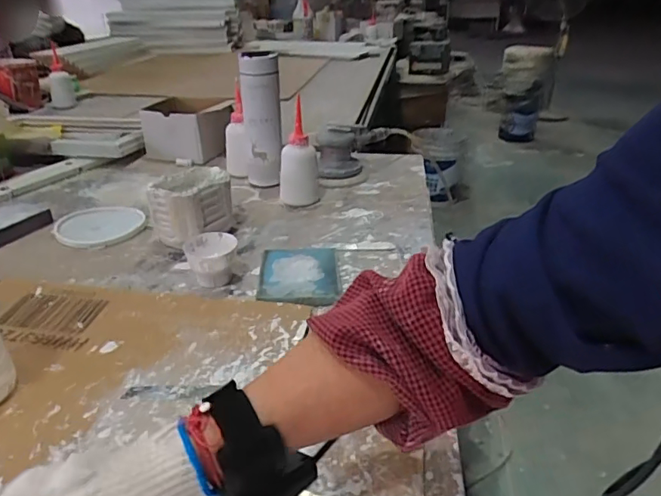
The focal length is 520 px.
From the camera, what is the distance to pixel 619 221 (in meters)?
0.231

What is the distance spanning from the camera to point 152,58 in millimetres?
2523

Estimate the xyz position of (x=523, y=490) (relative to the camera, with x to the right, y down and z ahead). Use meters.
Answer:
(0.467, 0.587, 1.261)

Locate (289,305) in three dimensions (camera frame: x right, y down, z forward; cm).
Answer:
(-4.5, 6.4, 57.3)

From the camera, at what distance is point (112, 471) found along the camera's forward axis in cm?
26.4

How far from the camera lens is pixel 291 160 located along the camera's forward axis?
81.8cm

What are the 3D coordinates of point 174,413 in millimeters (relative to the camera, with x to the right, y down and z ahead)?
(-134, 142, 442)

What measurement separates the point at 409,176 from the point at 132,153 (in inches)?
21.21

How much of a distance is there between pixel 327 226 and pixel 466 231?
2139mm

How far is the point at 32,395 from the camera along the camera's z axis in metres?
0.456

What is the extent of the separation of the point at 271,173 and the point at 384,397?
65.1 centimetres

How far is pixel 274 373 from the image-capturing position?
0.304 m

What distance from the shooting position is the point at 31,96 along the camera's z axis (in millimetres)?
1374

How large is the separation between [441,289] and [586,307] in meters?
0.077

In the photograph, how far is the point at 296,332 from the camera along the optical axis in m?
0.534

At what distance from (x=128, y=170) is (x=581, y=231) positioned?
922 millimetres

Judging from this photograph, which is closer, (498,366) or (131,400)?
(498,366)

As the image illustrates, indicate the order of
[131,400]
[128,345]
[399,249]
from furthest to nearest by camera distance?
[399,249] → [128,345] → [131,400]

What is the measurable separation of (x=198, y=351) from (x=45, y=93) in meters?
1.231

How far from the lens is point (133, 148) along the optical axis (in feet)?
3.287

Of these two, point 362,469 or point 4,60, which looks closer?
point 362,469

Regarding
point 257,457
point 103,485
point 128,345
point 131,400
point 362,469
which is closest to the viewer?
point 103,485

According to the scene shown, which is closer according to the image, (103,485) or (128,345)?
(103,485)
